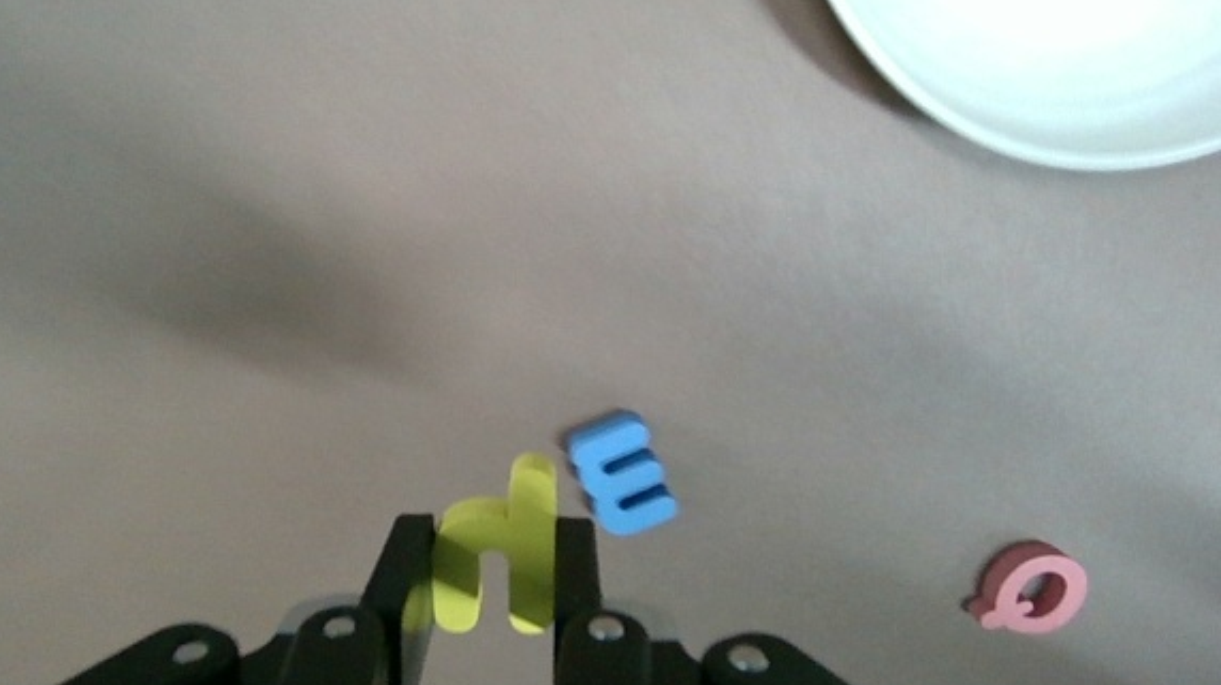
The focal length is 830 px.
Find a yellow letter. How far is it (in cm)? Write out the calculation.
Pixel: (517, 526)
Edge pixels: (436, 543), (553, 543)
Size in the image = 553 − 436 = 117 px
Physical size ≈ 2.1 cm
Depth = focal length × physical size ÷ size in the image = 830 × 2.1 ÷ 117 = 14.9 cm
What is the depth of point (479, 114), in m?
0.222
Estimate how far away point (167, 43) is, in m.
0.209
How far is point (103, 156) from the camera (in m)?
0.215
